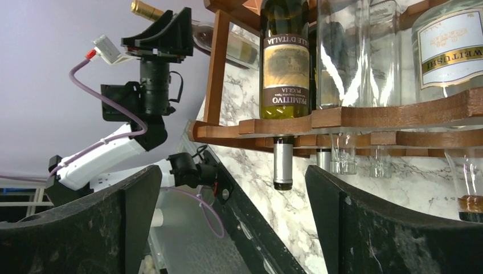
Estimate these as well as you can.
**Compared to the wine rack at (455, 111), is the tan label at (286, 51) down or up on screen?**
up

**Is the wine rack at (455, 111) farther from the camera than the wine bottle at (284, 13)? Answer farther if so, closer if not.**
closer

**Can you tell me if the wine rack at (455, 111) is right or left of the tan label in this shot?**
right

